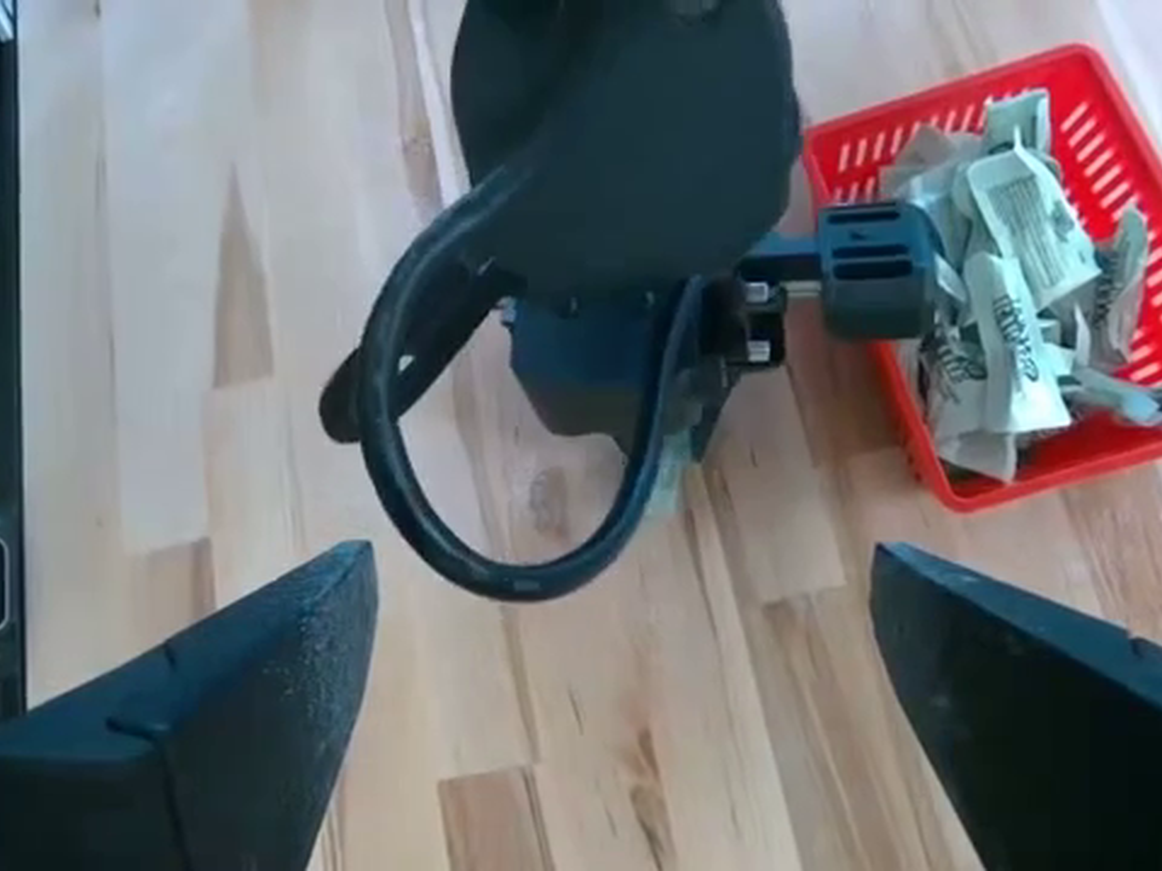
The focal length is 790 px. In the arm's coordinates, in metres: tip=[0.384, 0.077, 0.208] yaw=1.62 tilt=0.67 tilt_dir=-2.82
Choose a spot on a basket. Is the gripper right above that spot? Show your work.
Basket: pixel (1054, 267)
Going straight down, the gripper lands at: (700, 634)
Error right in the picture ≈ 0.129 m
Error up in the picture ≈ 0.120 m
Picture right, in the arm's axes = (cos(yaw), sin(yaw)) = (cos(1.62), sin(1.62)) = (-0.049, 0.999)
Picture up, in the arm's axes = (-sin(yaw), cos(yaw)) = (-0.999, -0.049)
Move = error right * picture right + error up * picture up = 0.129 * (-0.049, 0.999) + 0.120 * (-0.999, -0.049) = (-0.126, 0.123) m
New position = tip + move = (0.384, 0.077) + (-0.126, 0.123) = (0.258, 0.200) m
Distance to move = sqrt((-0.126)^2 + 0.123^2) = 0.176 m
Lined up (within 0.02 m)? 0.176 >= 0.02, so no
